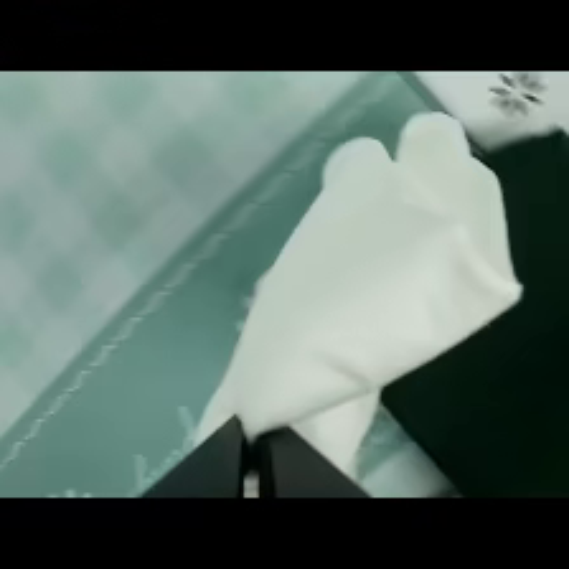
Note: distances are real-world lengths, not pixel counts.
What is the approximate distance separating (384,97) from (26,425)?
17.87 inches

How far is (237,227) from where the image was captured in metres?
0.517

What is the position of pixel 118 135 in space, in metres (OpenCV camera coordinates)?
(-0.119, -0.167, 0.540)

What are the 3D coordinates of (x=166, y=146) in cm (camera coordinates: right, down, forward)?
(-7.3, -15.4, 52.8)

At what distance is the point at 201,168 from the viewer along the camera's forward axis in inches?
20.51

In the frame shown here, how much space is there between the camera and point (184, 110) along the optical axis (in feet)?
1.707

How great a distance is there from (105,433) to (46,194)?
23.8cm

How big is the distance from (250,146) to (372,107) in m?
0.107

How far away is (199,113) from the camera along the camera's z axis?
0.516 meters

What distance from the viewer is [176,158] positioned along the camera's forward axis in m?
0.527

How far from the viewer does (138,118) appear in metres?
0.533

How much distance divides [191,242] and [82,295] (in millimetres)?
119

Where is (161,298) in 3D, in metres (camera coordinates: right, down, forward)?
(-0.078, -0.016, 0.532)

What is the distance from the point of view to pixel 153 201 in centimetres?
53.7

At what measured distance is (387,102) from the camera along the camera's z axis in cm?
46.8

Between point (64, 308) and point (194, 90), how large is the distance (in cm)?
23.5

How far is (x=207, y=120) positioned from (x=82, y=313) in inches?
8.39

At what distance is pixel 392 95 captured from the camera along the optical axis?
0.466 meters
